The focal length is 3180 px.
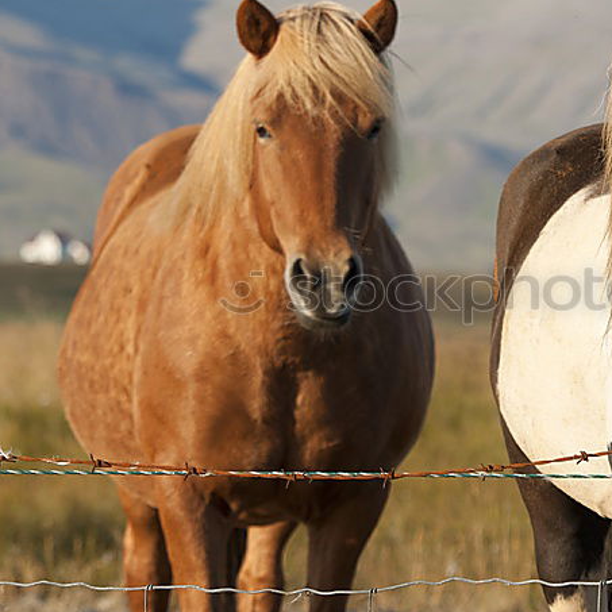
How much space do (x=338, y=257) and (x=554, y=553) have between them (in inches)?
44.0

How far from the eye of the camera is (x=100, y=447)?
13.0 metres

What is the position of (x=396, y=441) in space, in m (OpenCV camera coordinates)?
(0.33, 0.49, 11.49)

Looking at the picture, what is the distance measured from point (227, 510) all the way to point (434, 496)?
38.0 ft

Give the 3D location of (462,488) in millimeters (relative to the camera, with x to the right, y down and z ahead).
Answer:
(1115, 1299, 22618)

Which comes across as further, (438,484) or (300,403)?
(438,484)

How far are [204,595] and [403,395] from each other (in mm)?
1297

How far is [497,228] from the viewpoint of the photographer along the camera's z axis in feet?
36.0

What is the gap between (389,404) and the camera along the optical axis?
11101 millimetres

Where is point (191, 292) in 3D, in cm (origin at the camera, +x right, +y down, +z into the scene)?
(-39, -5, 1093)

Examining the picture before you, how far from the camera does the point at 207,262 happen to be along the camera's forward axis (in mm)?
10979

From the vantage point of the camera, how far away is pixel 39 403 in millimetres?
30397

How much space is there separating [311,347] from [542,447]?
168 centimetres

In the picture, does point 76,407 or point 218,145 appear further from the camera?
point 76,407

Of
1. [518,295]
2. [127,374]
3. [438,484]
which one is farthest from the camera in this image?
[438,484]

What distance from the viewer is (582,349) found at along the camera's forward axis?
831 cm

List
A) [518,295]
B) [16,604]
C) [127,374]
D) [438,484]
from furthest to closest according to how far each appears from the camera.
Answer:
[438,484] → [16,604] → [127,374] → [518,295]

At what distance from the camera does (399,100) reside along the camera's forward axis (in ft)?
36.3

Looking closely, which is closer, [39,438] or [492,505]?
[492,505]

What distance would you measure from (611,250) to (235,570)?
218 inches

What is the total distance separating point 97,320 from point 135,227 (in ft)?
1.71

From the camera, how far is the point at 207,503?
34.8 feet

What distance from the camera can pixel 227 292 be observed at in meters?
10.7
